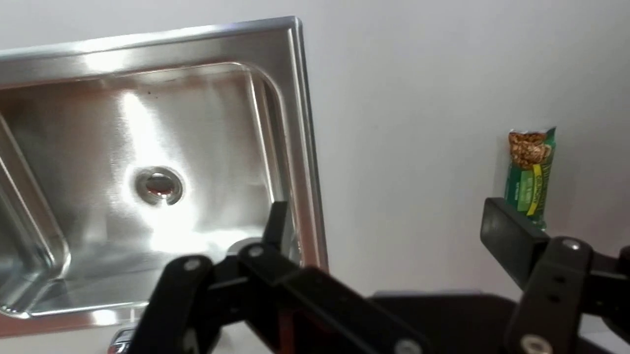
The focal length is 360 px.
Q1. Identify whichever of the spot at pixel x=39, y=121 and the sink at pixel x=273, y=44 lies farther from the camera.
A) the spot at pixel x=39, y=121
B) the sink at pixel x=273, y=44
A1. A

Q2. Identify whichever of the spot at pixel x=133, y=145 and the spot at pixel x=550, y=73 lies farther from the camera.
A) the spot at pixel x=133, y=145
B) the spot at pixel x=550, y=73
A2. A

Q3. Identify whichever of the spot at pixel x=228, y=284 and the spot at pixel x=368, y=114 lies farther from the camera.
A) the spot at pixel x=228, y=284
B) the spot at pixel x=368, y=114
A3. B

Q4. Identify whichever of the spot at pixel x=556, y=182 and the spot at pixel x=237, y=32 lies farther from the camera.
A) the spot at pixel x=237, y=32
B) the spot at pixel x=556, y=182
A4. B

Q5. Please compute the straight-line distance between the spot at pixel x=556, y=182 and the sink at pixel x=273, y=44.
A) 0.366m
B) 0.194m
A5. A

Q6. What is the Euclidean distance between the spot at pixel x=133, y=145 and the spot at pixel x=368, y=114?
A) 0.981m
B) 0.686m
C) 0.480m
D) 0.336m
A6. D

